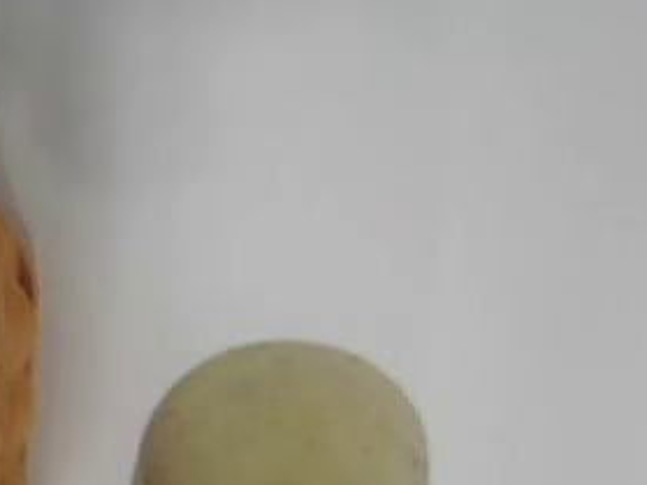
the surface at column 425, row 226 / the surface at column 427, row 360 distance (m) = 0.034
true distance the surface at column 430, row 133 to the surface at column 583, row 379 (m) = 0.071
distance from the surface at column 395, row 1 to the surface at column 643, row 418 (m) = 0.118
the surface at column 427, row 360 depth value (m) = 0.295
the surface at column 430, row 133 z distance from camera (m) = 0.287
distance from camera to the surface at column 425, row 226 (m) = 0.290
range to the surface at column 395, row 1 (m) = 0.284
